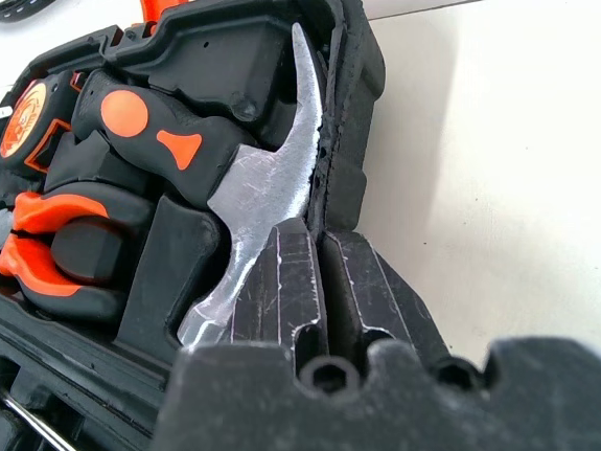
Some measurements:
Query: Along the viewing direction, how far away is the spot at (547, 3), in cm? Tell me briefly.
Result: The camera sees the spot at (547, 3) at a depth of 12.8cm.
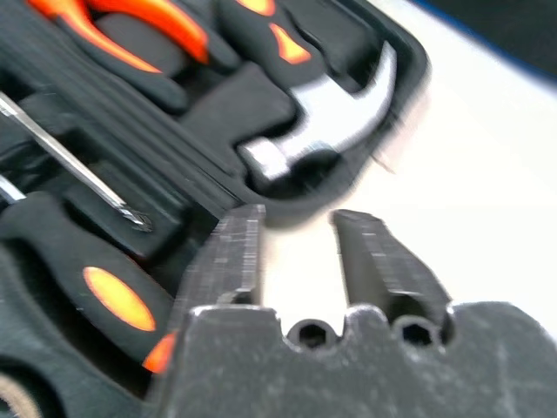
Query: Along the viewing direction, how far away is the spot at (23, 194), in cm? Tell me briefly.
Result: The camera sees the spot at (23, 194) at a depth of 13.4cm.
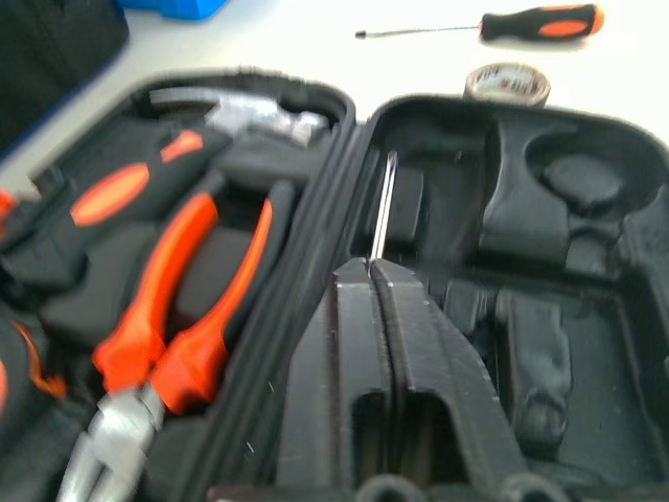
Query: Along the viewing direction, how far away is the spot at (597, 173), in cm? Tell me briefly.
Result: The camera sees the spot at (597, 173) at a depth of 19.3cm.
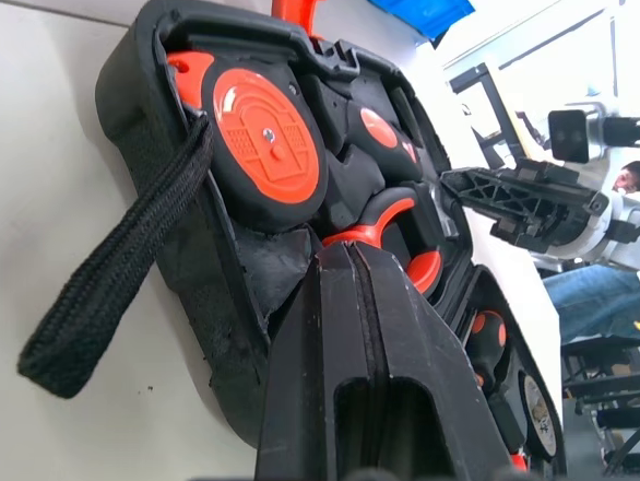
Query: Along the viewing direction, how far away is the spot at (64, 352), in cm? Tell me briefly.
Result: The camera sees the spot at (64, 352) at a depth of 5.6cm.
